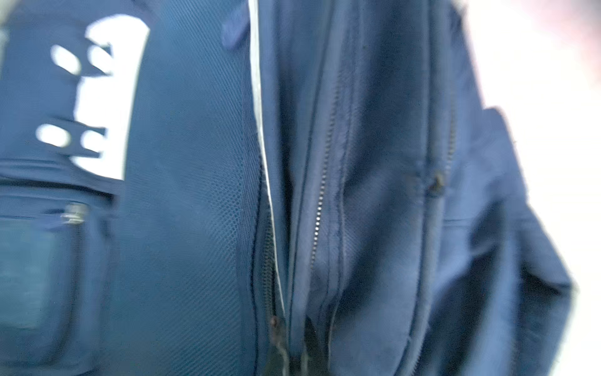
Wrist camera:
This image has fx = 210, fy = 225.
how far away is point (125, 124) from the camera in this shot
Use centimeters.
15.0 centimeters.
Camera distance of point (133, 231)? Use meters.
0.129 meters.
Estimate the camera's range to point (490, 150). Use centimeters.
14.1 centimeters.
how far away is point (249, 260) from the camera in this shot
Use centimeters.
11.0 centimeters.
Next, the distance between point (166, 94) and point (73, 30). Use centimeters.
10.6 centimeters.
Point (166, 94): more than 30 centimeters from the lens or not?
No.
